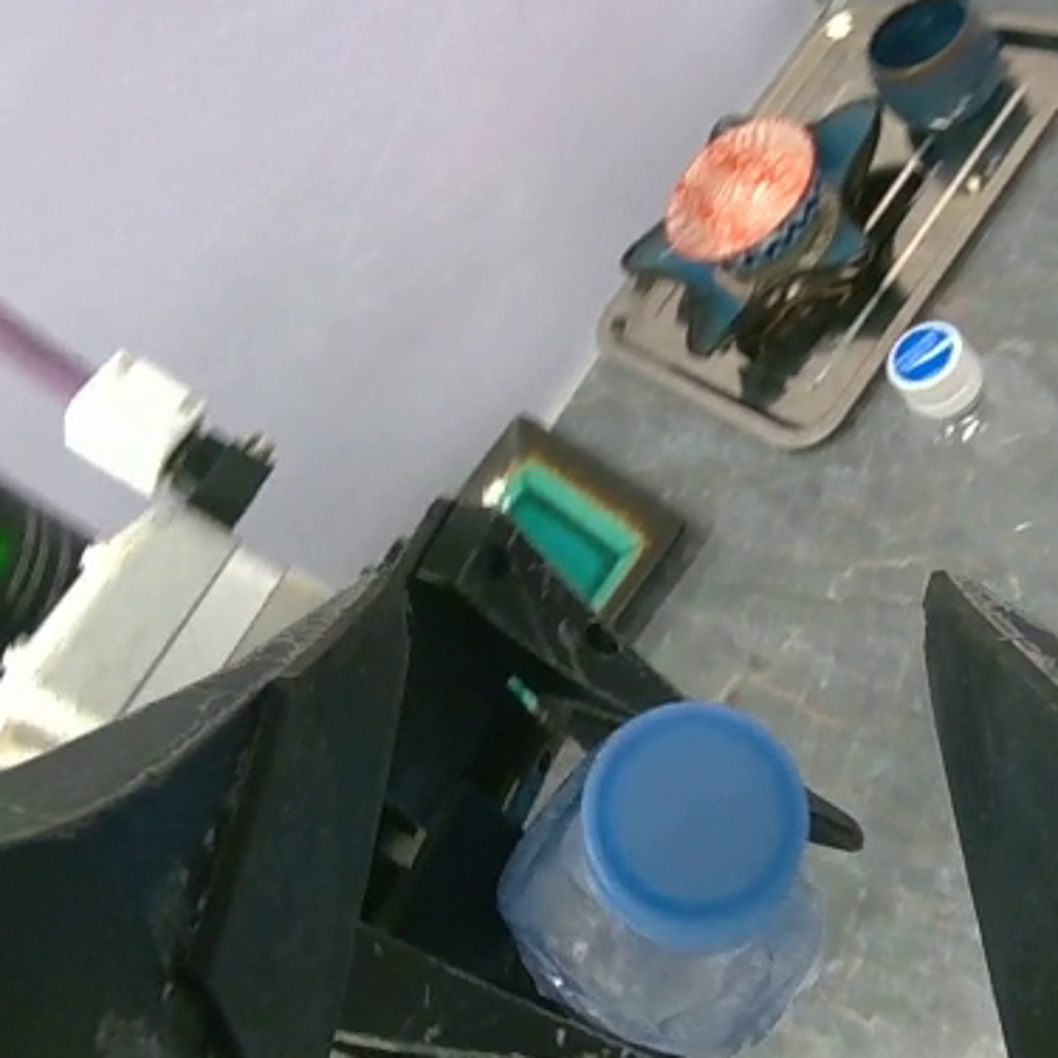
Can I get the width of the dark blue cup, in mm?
81

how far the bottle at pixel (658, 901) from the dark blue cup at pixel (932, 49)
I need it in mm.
712

